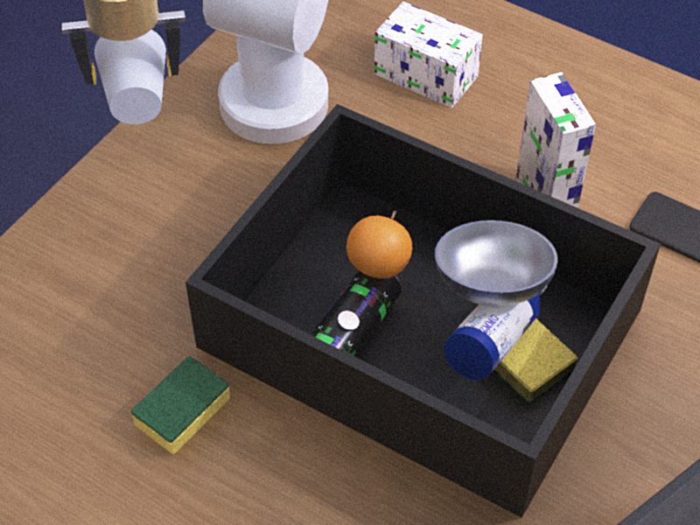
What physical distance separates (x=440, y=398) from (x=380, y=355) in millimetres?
84

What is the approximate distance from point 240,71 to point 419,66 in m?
0.227

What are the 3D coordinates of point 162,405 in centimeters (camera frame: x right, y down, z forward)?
(-19.6, 14.9, 134.7)

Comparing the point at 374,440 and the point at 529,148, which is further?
the point at 529,148

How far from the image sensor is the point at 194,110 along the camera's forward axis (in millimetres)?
1649

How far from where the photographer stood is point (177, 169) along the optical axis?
158.8cm

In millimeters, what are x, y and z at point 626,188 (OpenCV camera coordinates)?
(336, -90, 1569)

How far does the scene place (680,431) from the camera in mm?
1362

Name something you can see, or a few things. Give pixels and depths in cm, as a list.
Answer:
- box (427, 54): 160.7 cm
- sponge (180, 404): 134.8 cm

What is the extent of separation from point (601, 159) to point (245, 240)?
48.1 centimetres

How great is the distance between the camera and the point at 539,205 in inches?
55.35

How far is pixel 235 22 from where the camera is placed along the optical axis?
4.874 ft

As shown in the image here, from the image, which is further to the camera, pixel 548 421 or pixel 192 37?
pixel 192 37

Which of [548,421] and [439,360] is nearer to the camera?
[548,421]

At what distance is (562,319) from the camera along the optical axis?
1.446 meters

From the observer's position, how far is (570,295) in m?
1.467

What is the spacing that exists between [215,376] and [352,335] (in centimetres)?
15.1

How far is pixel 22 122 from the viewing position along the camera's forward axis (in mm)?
2691
